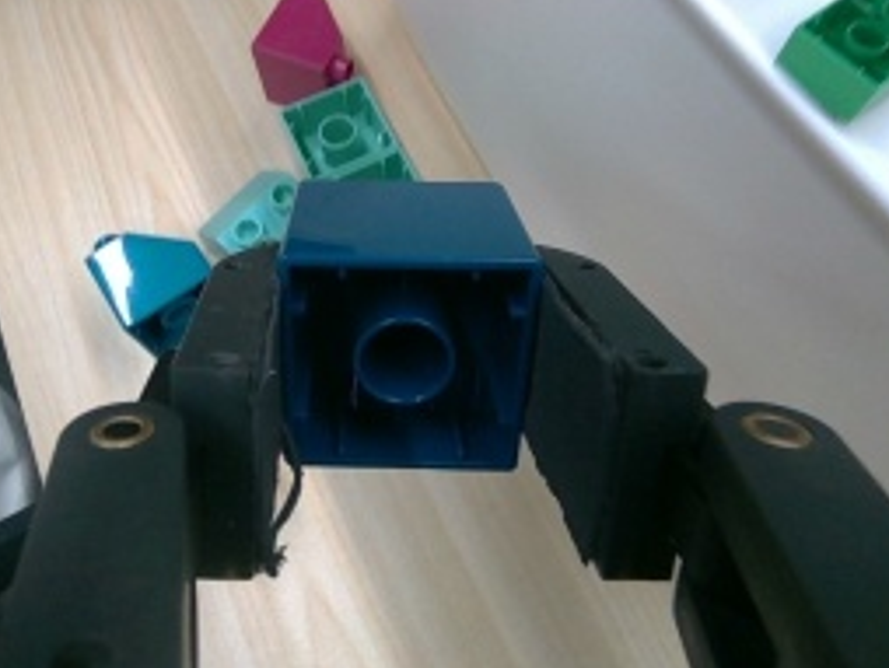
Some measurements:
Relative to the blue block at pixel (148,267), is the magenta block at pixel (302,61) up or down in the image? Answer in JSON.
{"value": "up"}
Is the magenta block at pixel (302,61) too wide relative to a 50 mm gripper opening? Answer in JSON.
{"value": false}
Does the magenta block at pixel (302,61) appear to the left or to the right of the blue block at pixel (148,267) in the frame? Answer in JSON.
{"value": "right"}
